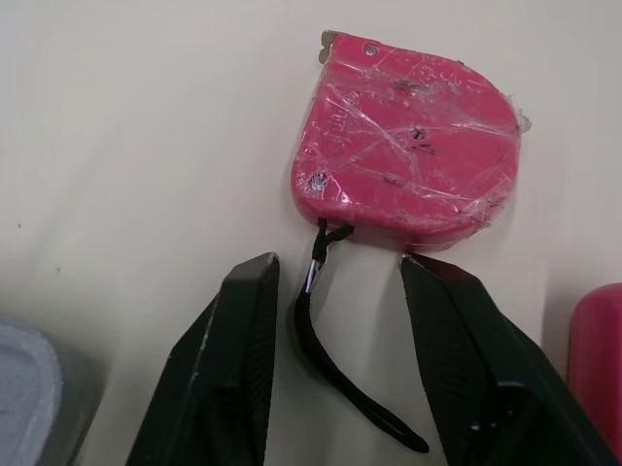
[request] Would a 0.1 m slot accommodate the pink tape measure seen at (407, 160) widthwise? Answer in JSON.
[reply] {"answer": true}
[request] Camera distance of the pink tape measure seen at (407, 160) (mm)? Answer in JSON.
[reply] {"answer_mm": 101}
